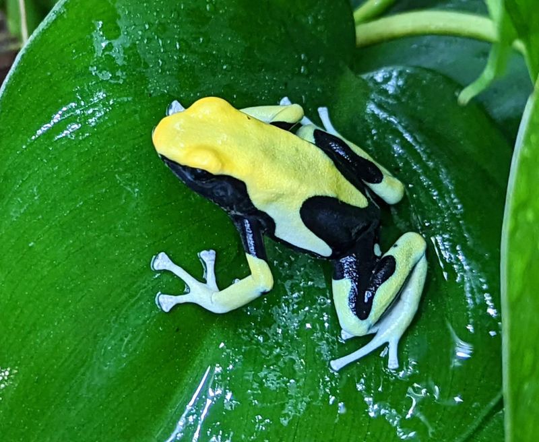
Question: Length of the frog at pixel x=294, y=213 (centimeters)?
Answer: About 4.4 centimetres, I think.

Question: closer one? the plant stem at pixel x=428, y=27 / the frog at pixel x=294, y=213
Answer: The nearer one is the frog.

Question: Measure how far the plant stem at pixel x=428, y=27 and the frog at pixel x=294, y=213 are from each other. I need it in centimeters.
Answer: They're about 4.3 centimetres apart.

